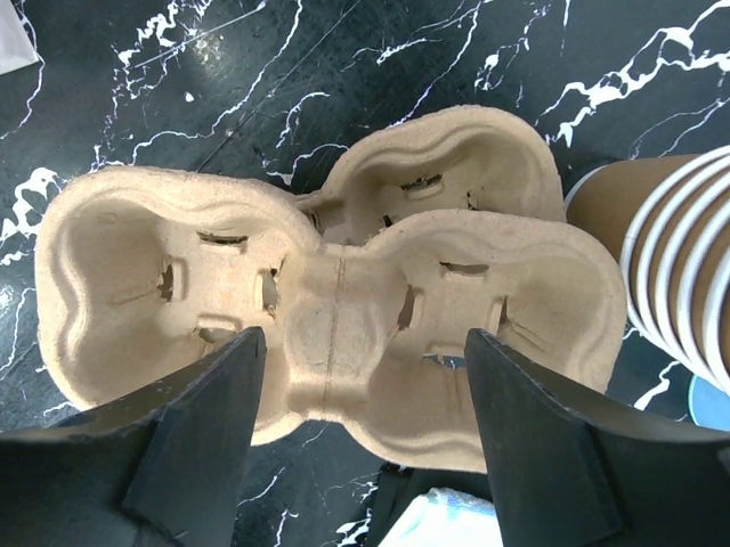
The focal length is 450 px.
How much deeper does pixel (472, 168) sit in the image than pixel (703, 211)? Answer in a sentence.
The range offset of pixel (472, 168) beyond pixel (703, 211) is 2.9 inches.

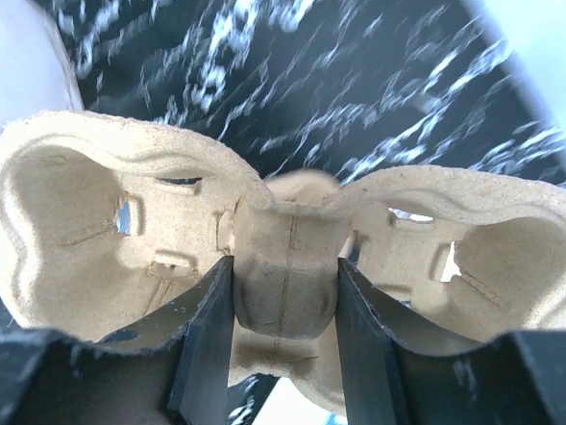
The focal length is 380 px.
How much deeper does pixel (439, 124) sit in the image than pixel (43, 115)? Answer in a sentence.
The range offset of pixel (439, 124) beyond pixel (43, 115) is 14.1 inches.

